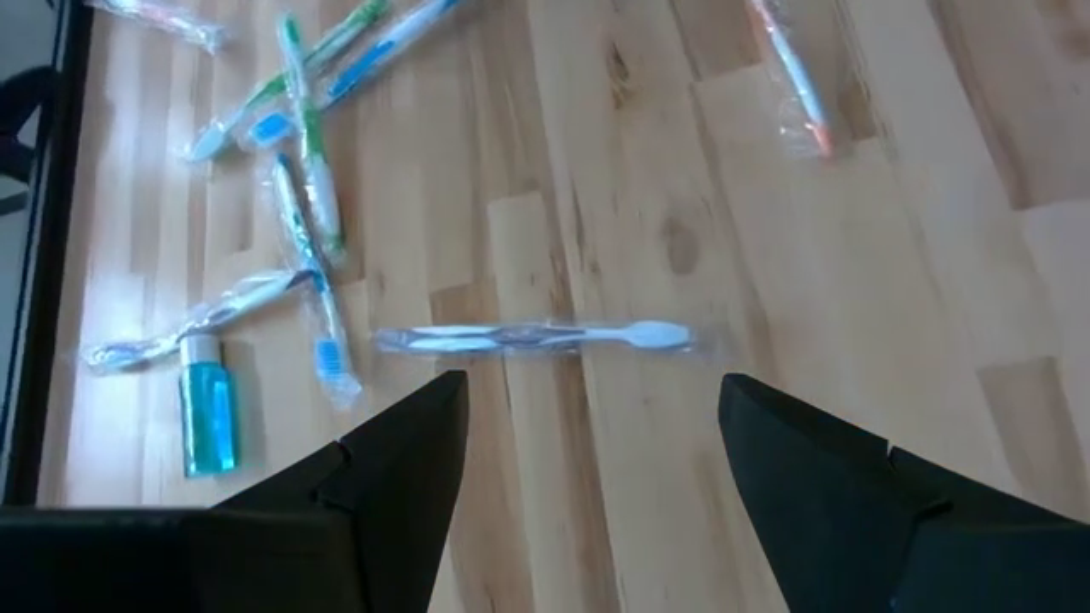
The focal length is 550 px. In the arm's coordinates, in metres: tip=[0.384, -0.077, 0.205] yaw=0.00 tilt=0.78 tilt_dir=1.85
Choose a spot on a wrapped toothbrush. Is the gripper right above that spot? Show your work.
Wrapped toothbrush: at (537, 341)
Where the gripper would land: (668, 487)
Error right in the image ~ -0.065 m
Error up in the image ~ 0.080 m
Image right, in the arm's axes = (cos(yaw), sin(yaw)) = (cos(0.00), sin(0.00)) = (1.000, 0.000)
Image up, in the arm's axes = (-sin(yaw), cos(yaw)) = (0.000, 1.000)
Move = error right * image right + error up * image up = -0.065 * (1.000, 0.000) + 0.080 * (0.000, 1.000) = (-0.065, 0.080) m
Goal = tip + move = (0.384, -0.077) + (-0.065, 0.080) = (0.319, 0.003) m
Length of the move = sqrt((-0.065)**2 + 0.080**2) = 0.103 m
Lined up (within 0.02 m)? 0.103 >= 0.02, so no
